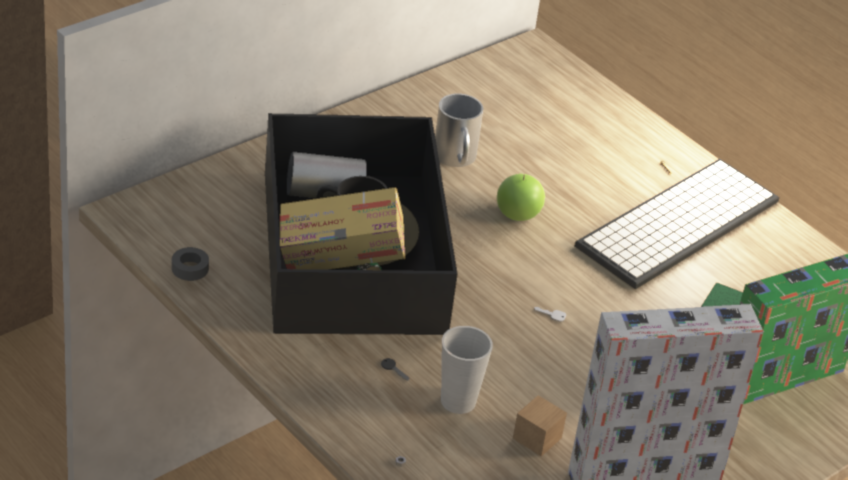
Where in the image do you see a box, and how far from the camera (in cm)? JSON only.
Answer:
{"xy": [342, 230], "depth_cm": 287.4}

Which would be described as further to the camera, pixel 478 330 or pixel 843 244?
pixel 843 244

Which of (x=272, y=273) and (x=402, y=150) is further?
(x=402, y=150)

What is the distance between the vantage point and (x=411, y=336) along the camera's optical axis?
291.8 cm

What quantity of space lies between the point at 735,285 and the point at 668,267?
0.352 feet

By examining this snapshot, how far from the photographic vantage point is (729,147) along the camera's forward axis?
15.080 ft

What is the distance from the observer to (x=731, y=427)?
2.657 m

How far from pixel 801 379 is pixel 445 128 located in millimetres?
712

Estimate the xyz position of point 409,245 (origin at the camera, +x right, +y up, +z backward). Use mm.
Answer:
(-22, -8, -3045)

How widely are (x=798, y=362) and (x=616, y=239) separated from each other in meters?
0.383

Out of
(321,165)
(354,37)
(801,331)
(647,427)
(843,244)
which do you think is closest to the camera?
(647,427)

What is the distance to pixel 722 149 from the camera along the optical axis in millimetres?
4588

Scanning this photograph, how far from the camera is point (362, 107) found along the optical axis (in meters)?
3.346

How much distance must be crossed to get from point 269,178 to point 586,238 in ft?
1.659

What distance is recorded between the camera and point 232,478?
3645 millimetres

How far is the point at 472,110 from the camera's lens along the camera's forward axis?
3.247 meters

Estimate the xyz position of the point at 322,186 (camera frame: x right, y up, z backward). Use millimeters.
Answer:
(-157, 83, -3060)

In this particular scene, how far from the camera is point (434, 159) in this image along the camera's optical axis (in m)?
3.066

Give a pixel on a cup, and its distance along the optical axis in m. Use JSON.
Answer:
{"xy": [463, 367], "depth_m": 2.733}
